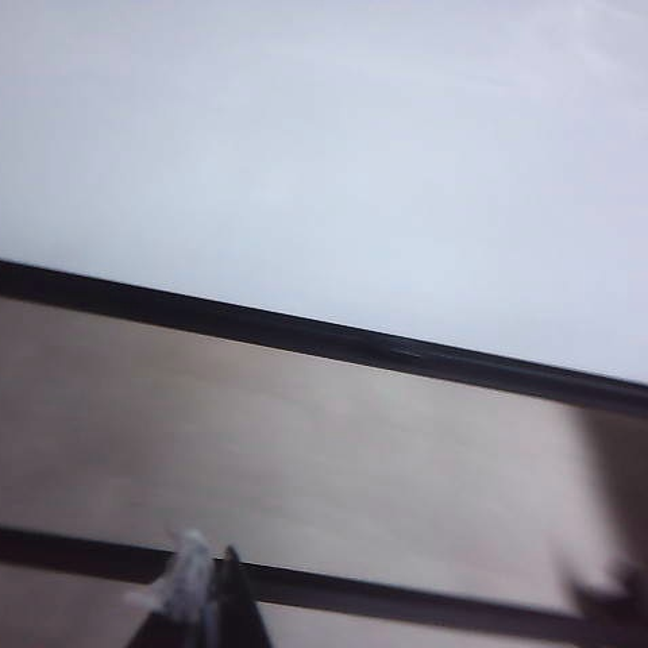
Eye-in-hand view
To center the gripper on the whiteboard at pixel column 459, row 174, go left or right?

right

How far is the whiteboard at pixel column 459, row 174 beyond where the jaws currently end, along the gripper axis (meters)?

0.331 m

